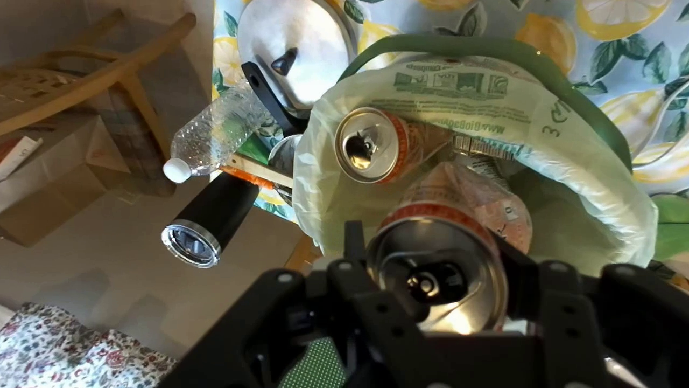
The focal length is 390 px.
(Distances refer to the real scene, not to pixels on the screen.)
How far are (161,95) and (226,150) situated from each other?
4.475 feet

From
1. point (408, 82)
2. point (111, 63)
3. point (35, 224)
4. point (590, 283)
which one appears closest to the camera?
point (590, 283)

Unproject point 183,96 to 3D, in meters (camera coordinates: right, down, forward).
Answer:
(-0.672, -0.412, 1.624)

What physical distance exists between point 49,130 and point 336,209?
1133 millimetres

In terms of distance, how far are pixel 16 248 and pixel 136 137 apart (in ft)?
2.28

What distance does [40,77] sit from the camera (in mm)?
1086

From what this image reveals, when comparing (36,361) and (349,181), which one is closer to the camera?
(349,181)

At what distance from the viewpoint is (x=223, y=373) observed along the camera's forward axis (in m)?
0.08

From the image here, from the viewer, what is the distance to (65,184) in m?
1.13

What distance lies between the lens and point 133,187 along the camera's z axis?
136.6 centimetres

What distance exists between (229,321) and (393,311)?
0.04 metres

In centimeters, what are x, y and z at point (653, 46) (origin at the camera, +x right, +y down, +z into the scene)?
(30.5, -15.0, 39.4)

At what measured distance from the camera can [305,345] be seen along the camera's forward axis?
4.69 inches

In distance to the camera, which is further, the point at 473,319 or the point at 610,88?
the point at 610,88

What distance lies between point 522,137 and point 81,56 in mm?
1367

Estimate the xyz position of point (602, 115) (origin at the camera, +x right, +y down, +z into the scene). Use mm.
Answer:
(231, -74, 359)

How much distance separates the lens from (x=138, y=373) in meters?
1.19

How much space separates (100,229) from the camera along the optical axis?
1.54 m

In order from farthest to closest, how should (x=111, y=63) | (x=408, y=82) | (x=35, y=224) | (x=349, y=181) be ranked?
(x=111, y=63), (x=35, y=224), (x=349, y=181), (x=408, y=82)

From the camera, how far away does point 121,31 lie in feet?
4.98

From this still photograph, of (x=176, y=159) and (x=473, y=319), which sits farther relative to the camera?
(x=176, y=159)

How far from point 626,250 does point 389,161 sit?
200 mm

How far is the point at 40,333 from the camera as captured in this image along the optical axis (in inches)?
46.38
